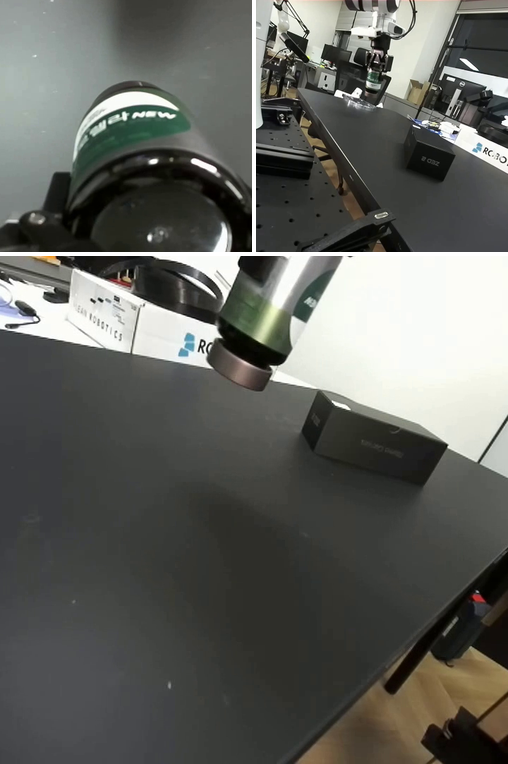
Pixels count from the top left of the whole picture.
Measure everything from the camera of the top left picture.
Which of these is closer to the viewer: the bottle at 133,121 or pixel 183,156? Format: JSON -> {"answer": "pixel 183,156"}
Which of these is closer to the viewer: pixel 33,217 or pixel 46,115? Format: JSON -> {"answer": "pixel 33,217"}
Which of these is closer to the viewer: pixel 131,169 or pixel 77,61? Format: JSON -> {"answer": "pixel 131,169"}
